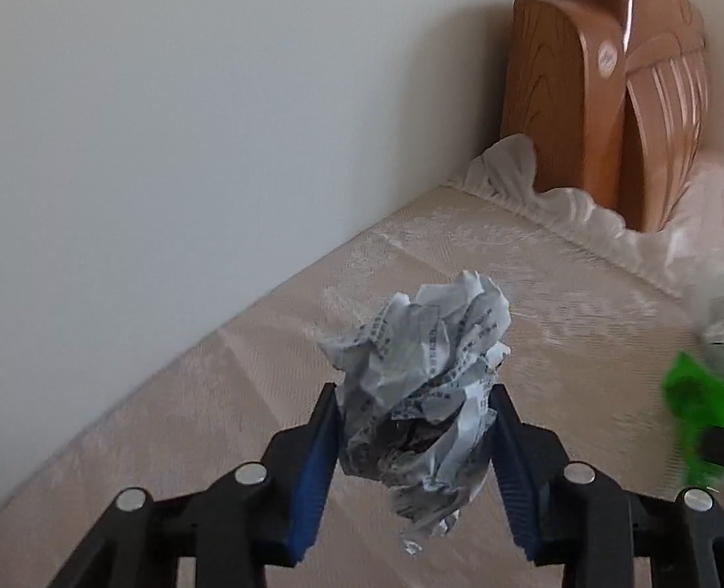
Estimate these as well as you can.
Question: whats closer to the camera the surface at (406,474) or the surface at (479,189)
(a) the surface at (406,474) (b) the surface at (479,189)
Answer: a

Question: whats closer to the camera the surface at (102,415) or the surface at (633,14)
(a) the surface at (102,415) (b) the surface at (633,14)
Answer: a

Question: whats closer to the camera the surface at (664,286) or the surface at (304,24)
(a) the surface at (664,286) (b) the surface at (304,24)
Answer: b

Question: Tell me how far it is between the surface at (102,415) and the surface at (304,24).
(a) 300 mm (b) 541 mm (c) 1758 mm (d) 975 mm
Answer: a

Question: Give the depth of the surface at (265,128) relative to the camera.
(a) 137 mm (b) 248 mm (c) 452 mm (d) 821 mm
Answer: b

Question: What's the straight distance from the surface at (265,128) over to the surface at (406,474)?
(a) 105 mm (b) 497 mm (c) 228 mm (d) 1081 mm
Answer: c

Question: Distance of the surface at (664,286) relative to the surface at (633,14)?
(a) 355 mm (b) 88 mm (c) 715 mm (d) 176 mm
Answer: a

